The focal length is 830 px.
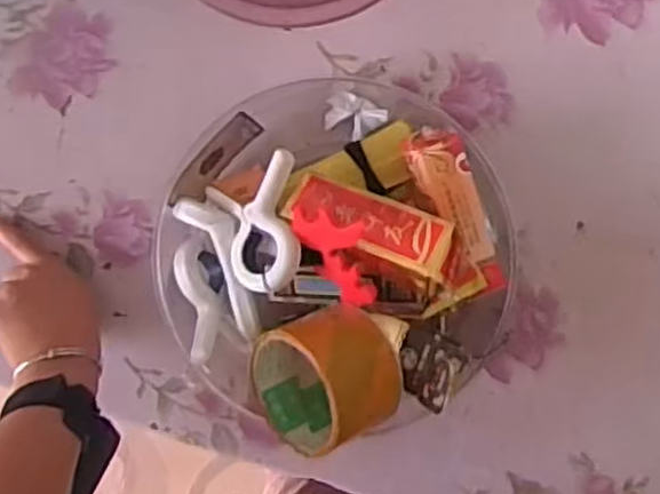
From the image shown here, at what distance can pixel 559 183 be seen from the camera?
0.61 m

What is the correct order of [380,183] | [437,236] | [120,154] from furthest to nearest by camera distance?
[120,154] → [380,183] → [437,236]

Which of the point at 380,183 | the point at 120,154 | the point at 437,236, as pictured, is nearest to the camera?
the point at 437,236

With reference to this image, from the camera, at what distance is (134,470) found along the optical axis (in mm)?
1377

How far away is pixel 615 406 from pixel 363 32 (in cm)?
34.3

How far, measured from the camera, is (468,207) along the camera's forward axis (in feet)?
1.83

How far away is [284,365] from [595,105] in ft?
0.97

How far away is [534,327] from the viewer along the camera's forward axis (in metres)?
0.62

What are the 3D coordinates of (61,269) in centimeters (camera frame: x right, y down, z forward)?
(-20.9, 1.7, 64.3)

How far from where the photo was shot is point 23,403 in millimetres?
560

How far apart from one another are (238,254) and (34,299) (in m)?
0.17

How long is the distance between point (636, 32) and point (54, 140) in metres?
0.45

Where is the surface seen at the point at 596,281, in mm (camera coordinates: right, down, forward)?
(199, 26, 617)

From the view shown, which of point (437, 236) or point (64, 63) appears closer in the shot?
point (437, 236)

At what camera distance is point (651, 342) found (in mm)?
616

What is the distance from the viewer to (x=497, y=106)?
614 millimetres

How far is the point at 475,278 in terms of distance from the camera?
21.83 inches

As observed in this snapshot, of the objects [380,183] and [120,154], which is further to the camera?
[120,154]

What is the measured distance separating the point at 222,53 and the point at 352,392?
28.2cm

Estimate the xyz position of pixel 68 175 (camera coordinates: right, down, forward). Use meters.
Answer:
(-0.209, -0.057, 0.661)

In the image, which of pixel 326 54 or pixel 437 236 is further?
pixel 326 54

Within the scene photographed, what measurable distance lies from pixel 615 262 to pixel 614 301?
0.03 metres

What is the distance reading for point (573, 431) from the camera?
63.0cm
